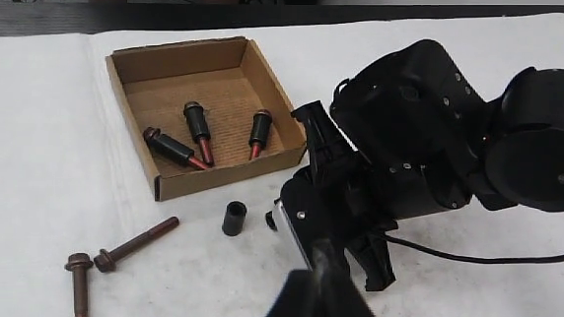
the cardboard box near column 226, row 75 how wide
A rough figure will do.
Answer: 157mm.
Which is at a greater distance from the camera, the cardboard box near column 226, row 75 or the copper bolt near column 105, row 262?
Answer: The cardboard box.
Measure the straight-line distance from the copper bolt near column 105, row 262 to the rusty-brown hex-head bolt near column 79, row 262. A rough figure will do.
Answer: 19mm.
